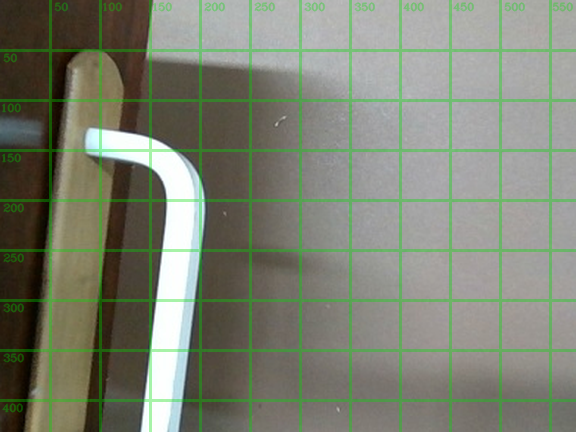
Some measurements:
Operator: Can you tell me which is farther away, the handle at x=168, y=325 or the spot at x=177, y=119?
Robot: The spot at x=177, y=119
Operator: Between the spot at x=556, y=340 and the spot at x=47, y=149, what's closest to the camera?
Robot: The spot at x=47, y=149
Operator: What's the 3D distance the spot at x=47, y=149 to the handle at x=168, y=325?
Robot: 5.2 centimetres
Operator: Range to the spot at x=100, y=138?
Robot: 15.5 centimetres
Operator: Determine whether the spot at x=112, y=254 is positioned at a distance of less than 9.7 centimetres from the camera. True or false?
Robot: False
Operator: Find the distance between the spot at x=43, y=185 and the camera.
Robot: 14.3 centimetres
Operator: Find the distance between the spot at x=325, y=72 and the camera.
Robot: 29.4 centimetres
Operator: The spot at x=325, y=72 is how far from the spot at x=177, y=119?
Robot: 8.1 centimetres
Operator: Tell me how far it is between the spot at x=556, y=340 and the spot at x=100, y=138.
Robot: 22.7 centimetres
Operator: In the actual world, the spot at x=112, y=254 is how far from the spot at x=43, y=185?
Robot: 4.0 centimetres
